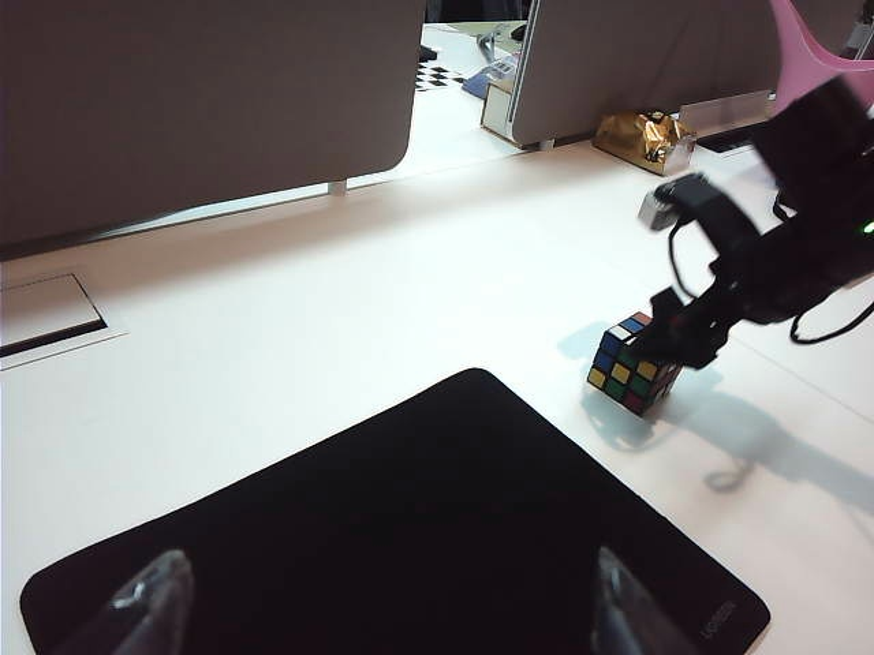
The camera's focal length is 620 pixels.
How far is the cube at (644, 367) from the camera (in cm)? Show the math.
Actual size ≈ 7.8 cm
Edges: (602, 338), (671, 385)
Apparent size = √((671 − 602)² + (385 − 338)²) = 83 px
Distance = focal length × actual size / apparent size = 620 × 7.8 / 83 = 58.3 cm
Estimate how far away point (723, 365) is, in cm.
62.4
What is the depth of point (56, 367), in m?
0.486
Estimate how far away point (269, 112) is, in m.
0.652
